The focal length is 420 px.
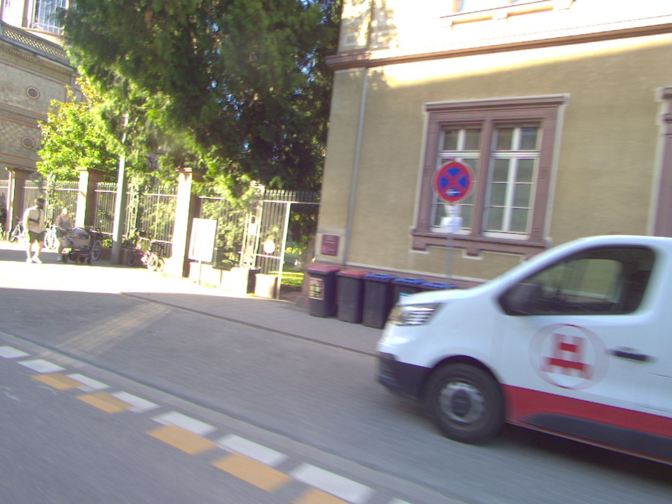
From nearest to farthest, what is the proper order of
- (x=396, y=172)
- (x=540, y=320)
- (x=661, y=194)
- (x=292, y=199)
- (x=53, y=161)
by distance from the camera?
(x=540, y=320)
(x=661, y=194)
(x=396, y=172)
(x=292, y=199)
(x=53, y=161)

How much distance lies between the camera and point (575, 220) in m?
7.46

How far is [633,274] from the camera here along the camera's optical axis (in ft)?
14.7

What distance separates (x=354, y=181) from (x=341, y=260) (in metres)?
1.79

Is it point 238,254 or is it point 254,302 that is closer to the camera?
point 254,302

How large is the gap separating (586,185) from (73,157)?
2150 cm

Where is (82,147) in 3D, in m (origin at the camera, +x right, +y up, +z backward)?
(-11.61, 4.59, -19.96)

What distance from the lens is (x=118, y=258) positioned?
47.3 ft

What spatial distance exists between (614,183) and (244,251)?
959 cm

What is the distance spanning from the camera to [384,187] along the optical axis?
943 centimetres

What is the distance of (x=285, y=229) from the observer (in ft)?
41.6

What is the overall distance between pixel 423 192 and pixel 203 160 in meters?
8.41

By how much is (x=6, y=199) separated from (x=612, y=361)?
2869 cm

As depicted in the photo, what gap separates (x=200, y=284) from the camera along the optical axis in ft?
40.6

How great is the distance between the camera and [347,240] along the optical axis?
9.84 metres

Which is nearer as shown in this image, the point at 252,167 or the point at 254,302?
the point at 254,302

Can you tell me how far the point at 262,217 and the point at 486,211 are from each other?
21.8ft

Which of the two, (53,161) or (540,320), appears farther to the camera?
(53,161)

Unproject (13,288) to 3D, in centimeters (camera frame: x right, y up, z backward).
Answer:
(-692, -76, -936)

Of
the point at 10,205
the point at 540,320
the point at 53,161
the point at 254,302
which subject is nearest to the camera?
the point at 540,320

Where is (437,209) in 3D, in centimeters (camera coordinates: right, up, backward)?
(221, 89, -911)

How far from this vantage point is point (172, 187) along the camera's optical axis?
46.1 feet

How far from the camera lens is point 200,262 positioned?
1207 cm
